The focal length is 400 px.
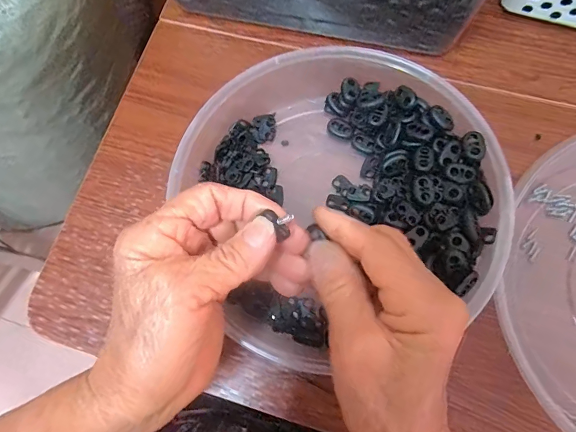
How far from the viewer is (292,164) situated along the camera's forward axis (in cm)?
32.1

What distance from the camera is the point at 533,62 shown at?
1.116 feet

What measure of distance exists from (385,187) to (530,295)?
0.127 metres

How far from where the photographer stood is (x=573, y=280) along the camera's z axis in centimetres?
28.4

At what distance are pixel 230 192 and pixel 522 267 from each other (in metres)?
0.222

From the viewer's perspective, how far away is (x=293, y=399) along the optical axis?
287 millimetres

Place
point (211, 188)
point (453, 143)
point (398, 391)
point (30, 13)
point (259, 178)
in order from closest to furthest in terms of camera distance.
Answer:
1. point (398, 391)
2. point (211, 188)
3. point (453, 143)
4. point (259, 178)
5. point (30, 13)

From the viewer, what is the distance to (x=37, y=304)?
29.8 cm

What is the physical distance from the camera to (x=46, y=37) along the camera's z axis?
461 millimetres

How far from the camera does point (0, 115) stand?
19.96 inches

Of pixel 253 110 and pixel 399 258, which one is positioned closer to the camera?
pixel 399 258

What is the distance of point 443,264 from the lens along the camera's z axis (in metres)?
0.257

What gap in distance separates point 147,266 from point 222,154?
0.469ft

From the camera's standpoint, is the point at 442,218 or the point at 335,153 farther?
the point at 335,153

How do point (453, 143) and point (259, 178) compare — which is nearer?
point (453, 143)

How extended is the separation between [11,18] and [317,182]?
388 millimetres

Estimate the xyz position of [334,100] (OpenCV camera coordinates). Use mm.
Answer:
(38, -94, 324)

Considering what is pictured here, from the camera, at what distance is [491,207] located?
266 mm

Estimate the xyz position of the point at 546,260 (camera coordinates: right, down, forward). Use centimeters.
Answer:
(18.7, 3.2, 28.9)

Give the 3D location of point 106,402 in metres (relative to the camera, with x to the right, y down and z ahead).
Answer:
(-0.080, 0.083, 0.176)

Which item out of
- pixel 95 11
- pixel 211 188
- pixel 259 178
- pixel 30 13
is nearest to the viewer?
pixel 211 188

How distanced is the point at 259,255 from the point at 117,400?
3.49 inches

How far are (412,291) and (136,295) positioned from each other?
0.393 feet
